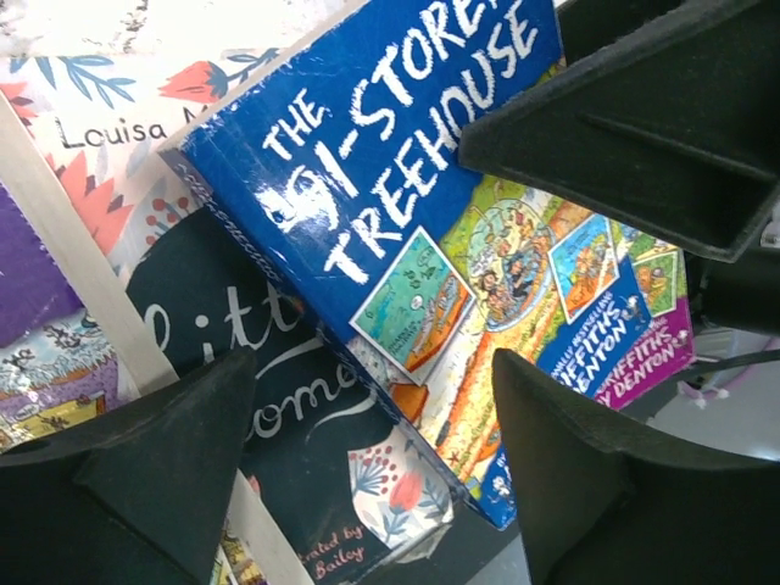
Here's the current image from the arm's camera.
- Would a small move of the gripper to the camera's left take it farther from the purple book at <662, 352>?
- Yes
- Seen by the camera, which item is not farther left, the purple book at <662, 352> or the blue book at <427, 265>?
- The purple book
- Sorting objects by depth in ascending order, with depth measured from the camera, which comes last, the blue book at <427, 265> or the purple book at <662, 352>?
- The purple book
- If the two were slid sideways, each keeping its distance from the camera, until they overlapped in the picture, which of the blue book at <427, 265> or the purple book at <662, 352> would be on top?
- The blue book
